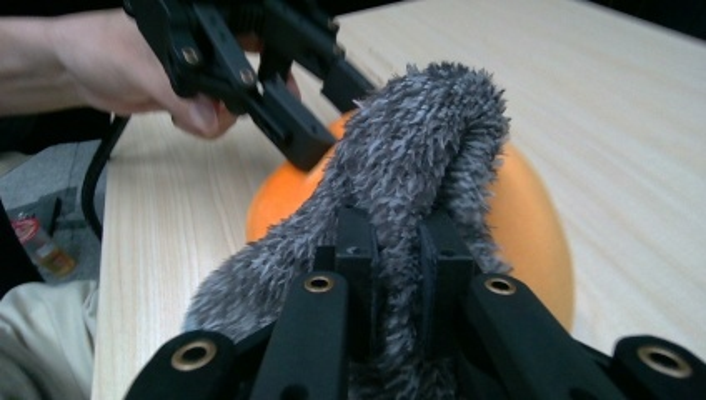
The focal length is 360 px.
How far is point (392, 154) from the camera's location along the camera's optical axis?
7.8 cm

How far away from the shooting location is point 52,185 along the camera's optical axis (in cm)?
134.7

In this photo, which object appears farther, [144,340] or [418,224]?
[144,340]

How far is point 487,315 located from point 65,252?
134.8cm

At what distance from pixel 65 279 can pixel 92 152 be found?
2.107ft

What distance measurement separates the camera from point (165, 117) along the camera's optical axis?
35.3 cm

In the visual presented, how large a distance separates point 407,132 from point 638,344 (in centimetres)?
5.4

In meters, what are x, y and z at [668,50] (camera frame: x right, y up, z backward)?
(0.336, 0.158, -0.383)

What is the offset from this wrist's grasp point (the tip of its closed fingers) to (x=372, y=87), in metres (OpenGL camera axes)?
(0.001, 0.064, -0.072)

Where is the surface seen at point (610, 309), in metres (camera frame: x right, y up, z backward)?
(0.138, -0.059, -0.193)

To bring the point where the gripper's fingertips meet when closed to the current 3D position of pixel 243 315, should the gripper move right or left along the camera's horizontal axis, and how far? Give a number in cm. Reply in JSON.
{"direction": "left", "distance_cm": 3.4}

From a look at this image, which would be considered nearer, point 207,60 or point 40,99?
point 207,60

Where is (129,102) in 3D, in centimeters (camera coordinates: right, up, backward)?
(-14.7, 6.4, -23.7)

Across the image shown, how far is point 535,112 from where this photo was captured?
0.321 m

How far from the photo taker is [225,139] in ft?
1.051

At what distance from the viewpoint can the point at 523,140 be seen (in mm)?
294

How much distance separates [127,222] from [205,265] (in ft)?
0.257

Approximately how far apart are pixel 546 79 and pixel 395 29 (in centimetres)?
20.2

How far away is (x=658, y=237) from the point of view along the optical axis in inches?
8.73

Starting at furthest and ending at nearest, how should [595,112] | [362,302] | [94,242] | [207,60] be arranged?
[94,242]
[595,112]
[207,60]
[362,302]

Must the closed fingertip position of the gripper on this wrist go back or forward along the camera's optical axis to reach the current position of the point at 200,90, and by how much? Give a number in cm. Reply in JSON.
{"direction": "forward", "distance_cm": 5.5}

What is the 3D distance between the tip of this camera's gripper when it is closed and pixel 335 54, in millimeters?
115

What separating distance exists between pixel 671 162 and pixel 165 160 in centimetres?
39.6

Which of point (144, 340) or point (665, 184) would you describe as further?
point (665, 184)

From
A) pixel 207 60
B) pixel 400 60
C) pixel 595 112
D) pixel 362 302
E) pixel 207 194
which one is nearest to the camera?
pixel 362 302

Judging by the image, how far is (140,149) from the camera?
318 millimetres

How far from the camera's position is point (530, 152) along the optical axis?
285 mm
